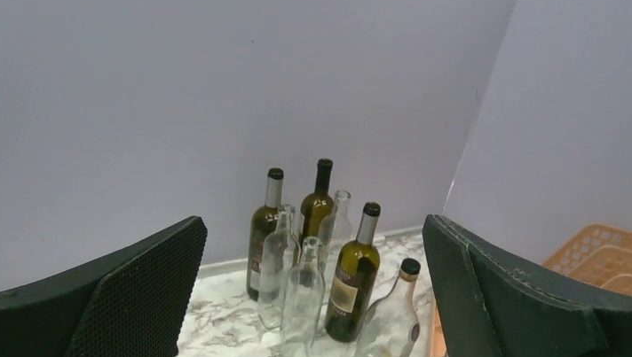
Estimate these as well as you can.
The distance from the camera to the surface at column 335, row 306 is 27.7 in.
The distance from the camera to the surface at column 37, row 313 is 2.6 in.
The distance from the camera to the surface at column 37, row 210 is 26.2 in.
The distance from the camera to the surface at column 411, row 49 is 32.3 in.
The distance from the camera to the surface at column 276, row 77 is 28.6 in.
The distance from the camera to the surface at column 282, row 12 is 26.4 in.
